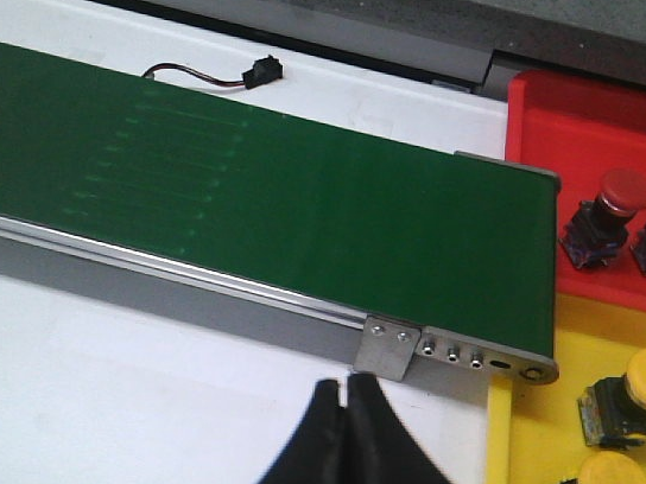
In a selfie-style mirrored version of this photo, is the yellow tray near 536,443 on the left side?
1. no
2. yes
2
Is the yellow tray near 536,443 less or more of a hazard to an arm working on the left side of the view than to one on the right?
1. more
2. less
2
